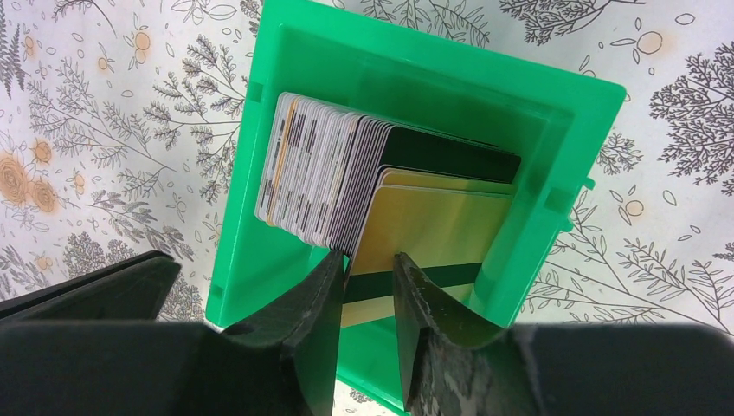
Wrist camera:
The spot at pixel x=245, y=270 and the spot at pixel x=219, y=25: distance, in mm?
Going straight from the spot at pixel x=245, y=270 to the spot at pixel x=219, y=25 covers 156 millimetres.
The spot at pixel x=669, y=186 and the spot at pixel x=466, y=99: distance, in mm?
Going straight from the spot at pixel x=669, y=186 to the spot at pixel x=466, y=99 covers 99 millimetres.
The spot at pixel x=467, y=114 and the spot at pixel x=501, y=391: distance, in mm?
Going straight from the spot at pixel x=467, y=114 to the spot at pixel x=501, y=391 covers 165 millimetres.
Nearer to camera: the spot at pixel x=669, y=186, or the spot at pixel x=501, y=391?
Out of the spot at pixel x=669, y=186 and the spot at pixel x=501, y=391, closest to the camera is the spot at pixel x=501, y=391.
